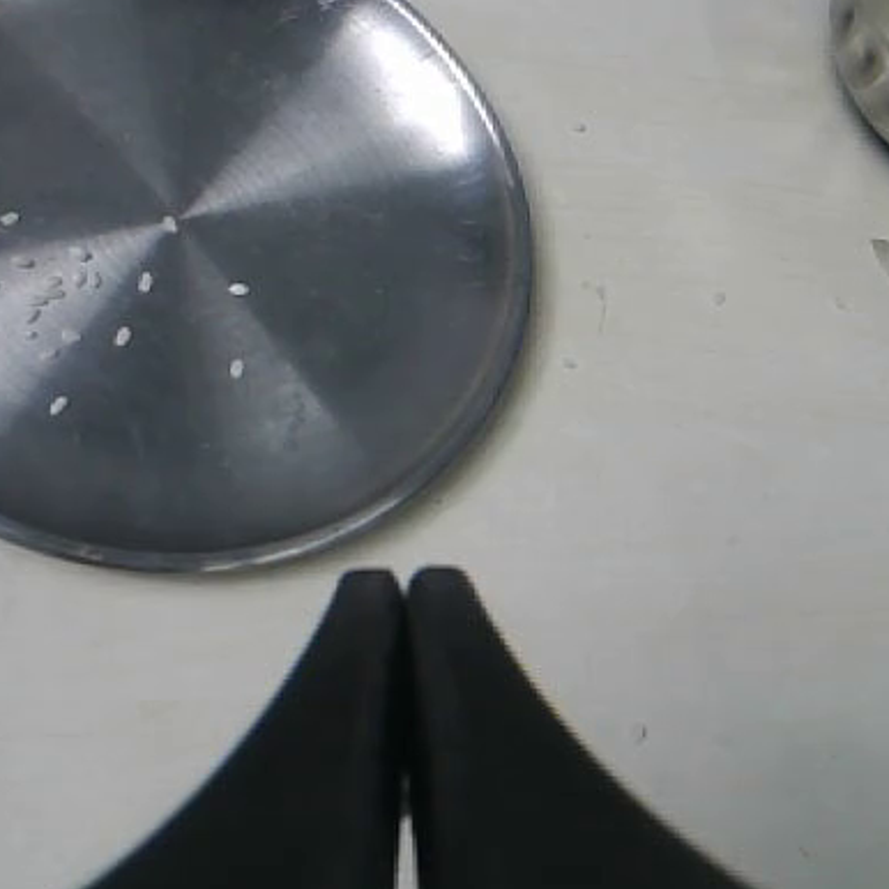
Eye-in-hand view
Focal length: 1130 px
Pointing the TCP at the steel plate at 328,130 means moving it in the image up.
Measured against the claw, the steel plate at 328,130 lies left.
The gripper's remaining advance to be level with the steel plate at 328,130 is 9 inches.
